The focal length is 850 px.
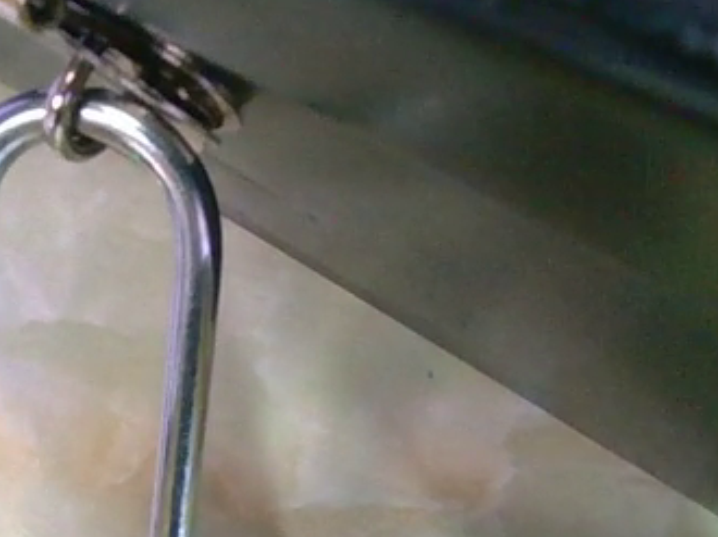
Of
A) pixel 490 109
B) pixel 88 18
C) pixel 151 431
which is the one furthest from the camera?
pixel 151 431

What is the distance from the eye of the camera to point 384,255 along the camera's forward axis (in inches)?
3.37

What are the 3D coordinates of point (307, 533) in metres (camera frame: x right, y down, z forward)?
(-0.007, 0.035, 0.108)

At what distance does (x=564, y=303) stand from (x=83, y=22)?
0.043 metres

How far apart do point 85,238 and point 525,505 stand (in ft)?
0.259

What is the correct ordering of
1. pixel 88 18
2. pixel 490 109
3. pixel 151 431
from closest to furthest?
pixel 490 109
pixel 88 18
pixel 151 431

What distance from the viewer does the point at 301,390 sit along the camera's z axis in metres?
0.116

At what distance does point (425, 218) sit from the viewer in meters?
0.067

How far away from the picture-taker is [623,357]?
0.068 meters

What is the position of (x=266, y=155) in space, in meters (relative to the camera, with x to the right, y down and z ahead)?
(-0.009, -0.010, 0.080)

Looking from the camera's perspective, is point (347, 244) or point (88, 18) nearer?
point (88, 18)

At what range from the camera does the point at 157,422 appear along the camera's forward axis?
120 mm

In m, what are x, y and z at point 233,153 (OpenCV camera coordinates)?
(-0.013, -0.012, 0.087)

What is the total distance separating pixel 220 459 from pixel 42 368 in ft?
0.112

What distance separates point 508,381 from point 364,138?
5.3 centimetres

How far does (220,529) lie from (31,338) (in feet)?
0.147

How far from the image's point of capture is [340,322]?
117 millimetres

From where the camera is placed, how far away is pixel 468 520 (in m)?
0.104

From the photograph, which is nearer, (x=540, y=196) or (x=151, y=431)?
(x=540, y=196)

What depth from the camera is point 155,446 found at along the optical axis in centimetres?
11.8

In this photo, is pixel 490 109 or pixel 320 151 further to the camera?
pixel 320 151

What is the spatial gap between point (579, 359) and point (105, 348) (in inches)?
3.04

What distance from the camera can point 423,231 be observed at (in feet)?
0.230
